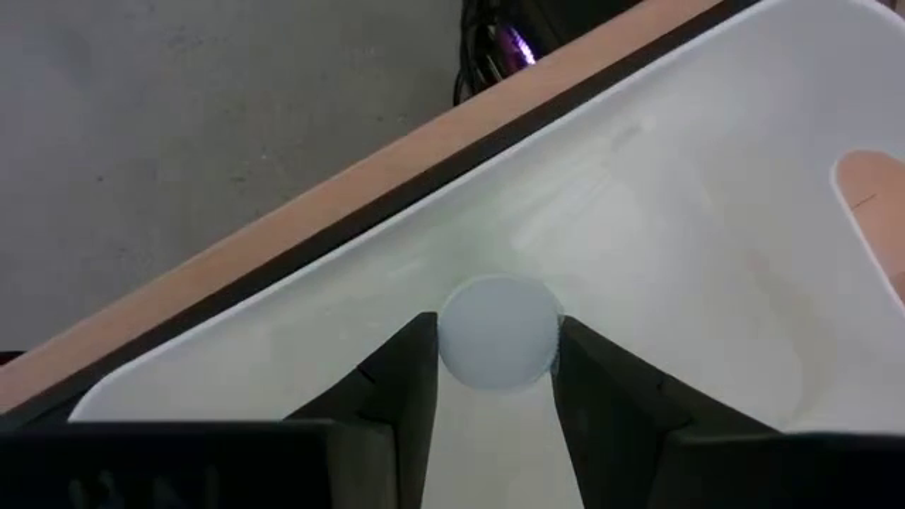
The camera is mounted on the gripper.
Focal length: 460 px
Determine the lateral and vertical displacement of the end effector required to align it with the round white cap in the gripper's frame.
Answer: 0.002 m left, then 0.008 m up
